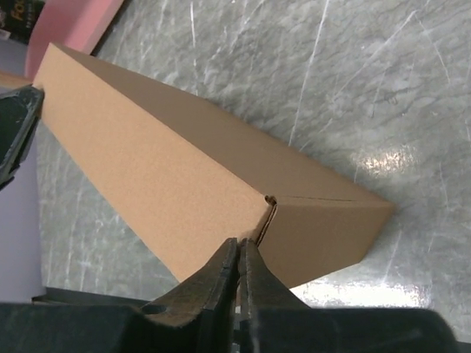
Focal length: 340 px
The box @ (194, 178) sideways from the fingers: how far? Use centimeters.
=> 2.4 cm to the left.
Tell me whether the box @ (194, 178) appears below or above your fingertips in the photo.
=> Above.
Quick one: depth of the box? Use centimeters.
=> Approx. 17.1 cm.
